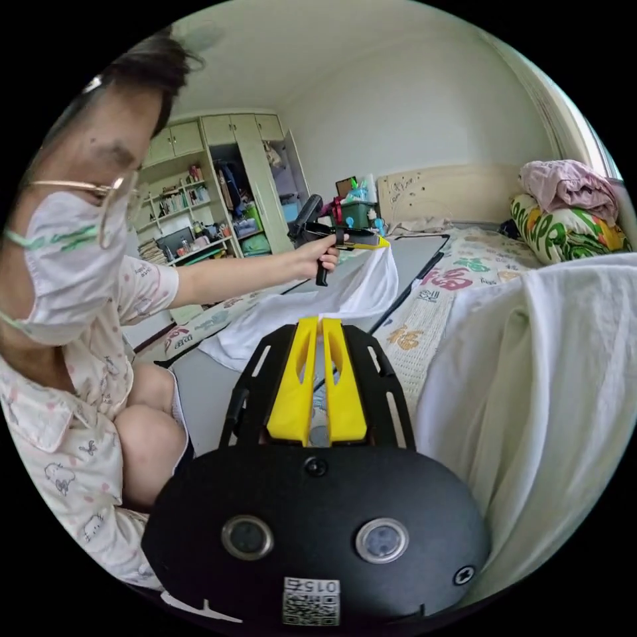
Prompt: How far is the spot at pixel column 298, row 490 from me, looking through this camera?
Response: It's about 1.5 inches away.

Prompt: Looking at this photo, what's the depth of the spot at pixel column 205, row 469?
Response: Maybe 1.6 inches.

Prompt: For the log: distance between the spot at pixel column 250, row 456 and the spot at pixel column 244, row 470?
Response: 0.2 inches or so.

Prompt: What distance is the spot at pixel column 244, row 470 from the camera at?
Response: It's 1.7 inches away.

